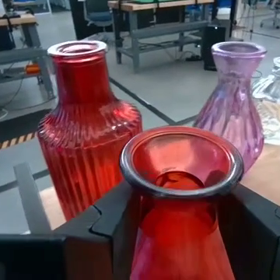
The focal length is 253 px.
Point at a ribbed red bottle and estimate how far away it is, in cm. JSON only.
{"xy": [85, 125], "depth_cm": 13.2}
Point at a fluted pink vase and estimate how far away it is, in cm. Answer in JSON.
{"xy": [234, 102], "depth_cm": 18.3}
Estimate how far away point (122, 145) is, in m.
0.135
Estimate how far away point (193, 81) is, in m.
3.072
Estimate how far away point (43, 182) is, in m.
1.645
